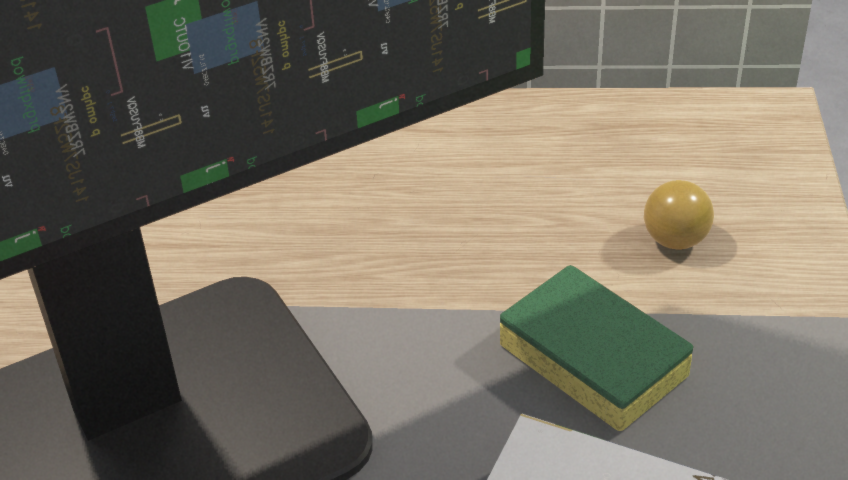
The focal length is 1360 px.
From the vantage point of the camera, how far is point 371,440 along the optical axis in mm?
734

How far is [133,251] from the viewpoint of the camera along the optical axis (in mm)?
676

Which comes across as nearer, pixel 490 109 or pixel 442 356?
pixel 442 356

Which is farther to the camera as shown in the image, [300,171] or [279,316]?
[300,171]

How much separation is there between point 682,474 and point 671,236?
0.633 ft

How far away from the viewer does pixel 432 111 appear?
709mm

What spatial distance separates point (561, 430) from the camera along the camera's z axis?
699 millimetres

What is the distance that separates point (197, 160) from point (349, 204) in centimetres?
25.0

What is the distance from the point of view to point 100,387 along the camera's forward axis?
720mm

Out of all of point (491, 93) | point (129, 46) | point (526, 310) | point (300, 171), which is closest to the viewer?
point (129, 46)

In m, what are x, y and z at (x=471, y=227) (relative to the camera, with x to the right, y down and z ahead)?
(0.030, -0.008, 0.871)

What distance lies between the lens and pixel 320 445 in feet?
2.396

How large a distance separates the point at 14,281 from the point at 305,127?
0.914 ft

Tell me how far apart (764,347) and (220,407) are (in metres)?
0.313

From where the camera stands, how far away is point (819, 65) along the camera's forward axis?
2538 mm

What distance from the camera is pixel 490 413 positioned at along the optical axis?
0.755 m

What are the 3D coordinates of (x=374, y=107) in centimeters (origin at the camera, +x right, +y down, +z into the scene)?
(-2.5, -6.7, 68.7)
